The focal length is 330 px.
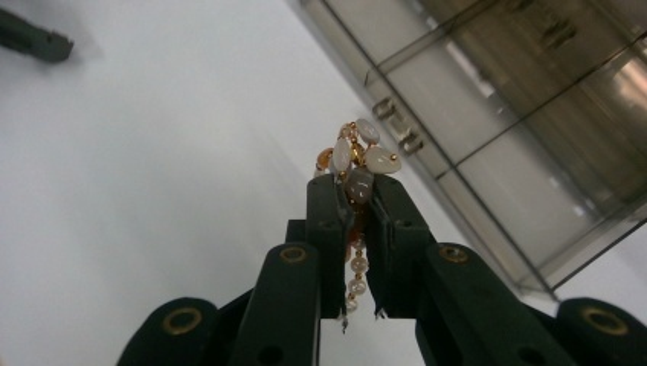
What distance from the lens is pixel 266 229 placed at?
0.19 m

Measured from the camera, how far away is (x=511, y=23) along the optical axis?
0.21m

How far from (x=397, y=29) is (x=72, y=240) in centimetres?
23.4

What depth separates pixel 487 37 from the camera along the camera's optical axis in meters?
0.21

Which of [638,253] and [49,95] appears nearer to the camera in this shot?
[638,253]

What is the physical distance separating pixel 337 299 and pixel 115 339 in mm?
163

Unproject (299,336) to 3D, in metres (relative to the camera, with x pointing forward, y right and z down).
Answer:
(0.050, -0.003, 0.023)

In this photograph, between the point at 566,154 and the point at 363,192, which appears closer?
the point at 363,192

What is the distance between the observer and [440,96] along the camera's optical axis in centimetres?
20.7

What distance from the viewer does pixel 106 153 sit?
0.657 ft

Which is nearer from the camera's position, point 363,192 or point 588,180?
point 363,192

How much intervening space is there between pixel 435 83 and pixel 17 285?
0.889ft

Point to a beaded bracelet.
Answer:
(354, 159)

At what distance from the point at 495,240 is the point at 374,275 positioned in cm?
12.8

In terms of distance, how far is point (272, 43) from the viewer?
216mm

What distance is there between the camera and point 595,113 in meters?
0.20

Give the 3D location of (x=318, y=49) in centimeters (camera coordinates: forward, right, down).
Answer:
(21.5, -0.3, -8.6)

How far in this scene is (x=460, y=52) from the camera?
212mm
